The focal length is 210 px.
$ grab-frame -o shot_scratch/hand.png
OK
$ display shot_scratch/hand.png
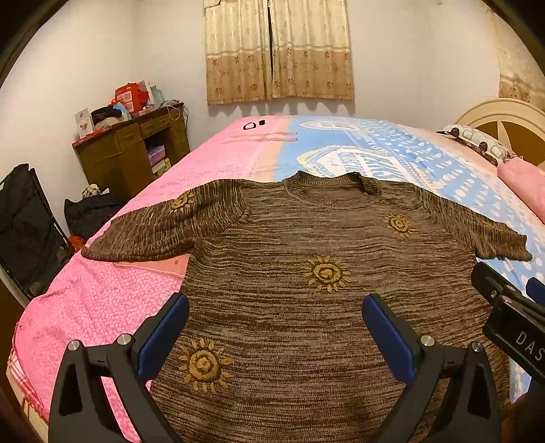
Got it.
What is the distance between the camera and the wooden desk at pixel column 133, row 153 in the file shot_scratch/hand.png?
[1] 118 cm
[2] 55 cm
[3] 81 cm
1
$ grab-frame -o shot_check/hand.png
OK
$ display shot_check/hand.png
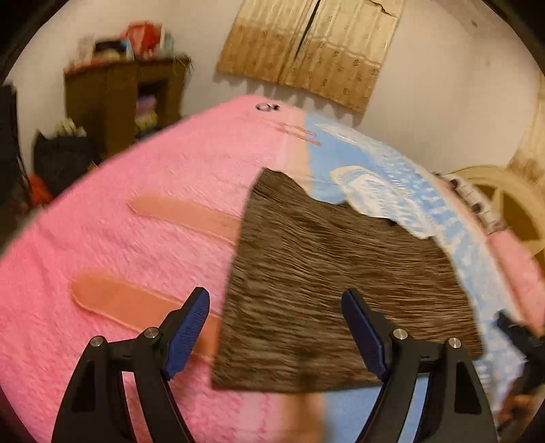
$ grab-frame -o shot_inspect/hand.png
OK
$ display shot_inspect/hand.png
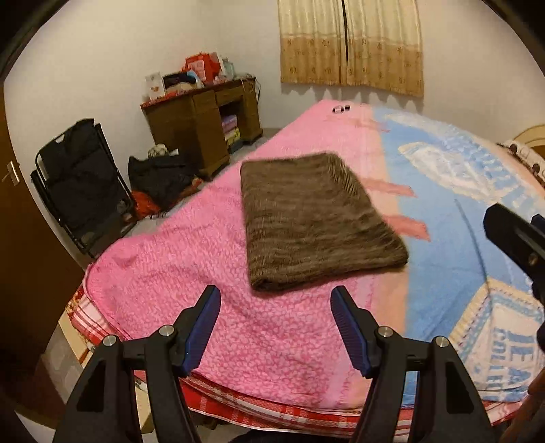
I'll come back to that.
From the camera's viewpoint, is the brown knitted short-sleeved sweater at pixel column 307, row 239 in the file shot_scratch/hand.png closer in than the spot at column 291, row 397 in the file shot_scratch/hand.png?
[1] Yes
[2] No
2
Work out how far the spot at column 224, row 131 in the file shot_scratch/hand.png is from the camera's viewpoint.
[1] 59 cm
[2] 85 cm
2
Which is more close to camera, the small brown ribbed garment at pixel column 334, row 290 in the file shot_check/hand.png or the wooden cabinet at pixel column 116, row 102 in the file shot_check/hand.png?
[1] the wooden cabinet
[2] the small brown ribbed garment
2
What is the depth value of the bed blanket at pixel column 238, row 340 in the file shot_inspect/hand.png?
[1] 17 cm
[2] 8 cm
1
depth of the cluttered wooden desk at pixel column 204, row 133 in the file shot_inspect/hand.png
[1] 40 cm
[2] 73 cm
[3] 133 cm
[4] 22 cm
3
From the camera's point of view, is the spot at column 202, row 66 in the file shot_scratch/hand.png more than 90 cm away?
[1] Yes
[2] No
1
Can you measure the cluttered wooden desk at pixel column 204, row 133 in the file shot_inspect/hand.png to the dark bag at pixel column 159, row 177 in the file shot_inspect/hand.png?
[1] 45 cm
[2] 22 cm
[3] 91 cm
1
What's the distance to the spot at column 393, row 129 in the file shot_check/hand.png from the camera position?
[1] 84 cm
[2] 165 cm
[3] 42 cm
2
